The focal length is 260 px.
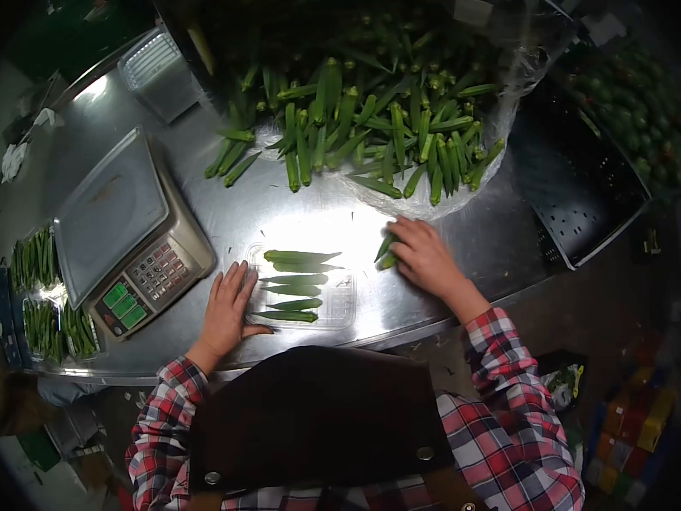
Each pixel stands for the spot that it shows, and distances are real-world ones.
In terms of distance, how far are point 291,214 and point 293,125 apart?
16.5 cm

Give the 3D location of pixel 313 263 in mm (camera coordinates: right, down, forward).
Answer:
(-48, 13, 458)

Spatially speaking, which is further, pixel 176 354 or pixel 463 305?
pixel 176 354

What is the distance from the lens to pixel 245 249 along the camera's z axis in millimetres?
464

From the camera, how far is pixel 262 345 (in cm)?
45.3

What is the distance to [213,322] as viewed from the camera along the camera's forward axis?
0.37 m

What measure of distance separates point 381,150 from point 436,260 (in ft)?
0.76

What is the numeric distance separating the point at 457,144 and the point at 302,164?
0.29 m

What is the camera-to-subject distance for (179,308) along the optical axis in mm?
438

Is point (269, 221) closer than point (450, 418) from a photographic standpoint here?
No

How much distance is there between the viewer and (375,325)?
18.04 inches

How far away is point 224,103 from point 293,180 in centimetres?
22.0

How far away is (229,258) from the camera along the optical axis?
18.13 inches

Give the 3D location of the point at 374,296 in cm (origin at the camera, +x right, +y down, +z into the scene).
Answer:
(6.1, 7.4, 46.5)

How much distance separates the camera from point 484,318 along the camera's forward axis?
0.34 metres

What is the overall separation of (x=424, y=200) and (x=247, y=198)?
342 mm

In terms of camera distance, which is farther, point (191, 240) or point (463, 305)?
point (191, 240)

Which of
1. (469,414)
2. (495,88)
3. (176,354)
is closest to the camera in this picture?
(469,414)

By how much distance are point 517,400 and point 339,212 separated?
420 mm

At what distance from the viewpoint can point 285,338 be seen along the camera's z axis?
45.2 cm

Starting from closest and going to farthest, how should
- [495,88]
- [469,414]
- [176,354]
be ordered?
[469,414]
[495,88]
[176,354]

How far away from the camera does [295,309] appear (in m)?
0.46

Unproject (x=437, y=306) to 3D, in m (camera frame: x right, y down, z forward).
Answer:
(0.188, 0.099, 0.481)
